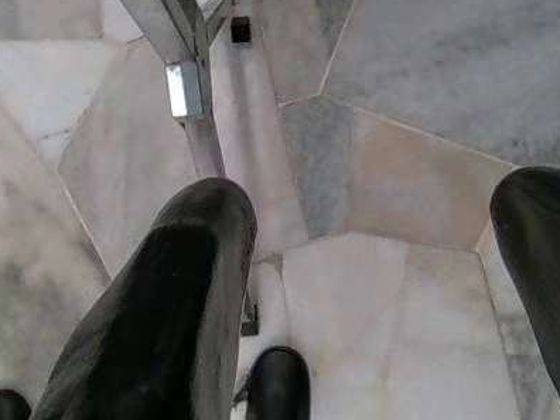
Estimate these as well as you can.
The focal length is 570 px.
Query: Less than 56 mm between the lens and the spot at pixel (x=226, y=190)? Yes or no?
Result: no
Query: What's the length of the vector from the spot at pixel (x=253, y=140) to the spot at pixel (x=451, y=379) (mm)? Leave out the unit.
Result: 362
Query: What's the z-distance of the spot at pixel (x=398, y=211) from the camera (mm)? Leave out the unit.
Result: 684
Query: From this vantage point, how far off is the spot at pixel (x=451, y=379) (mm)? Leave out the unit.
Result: 672
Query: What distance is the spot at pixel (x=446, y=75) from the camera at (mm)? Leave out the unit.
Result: 690
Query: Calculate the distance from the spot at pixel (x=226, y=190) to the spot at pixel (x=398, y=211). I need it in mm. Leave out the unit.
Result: 609
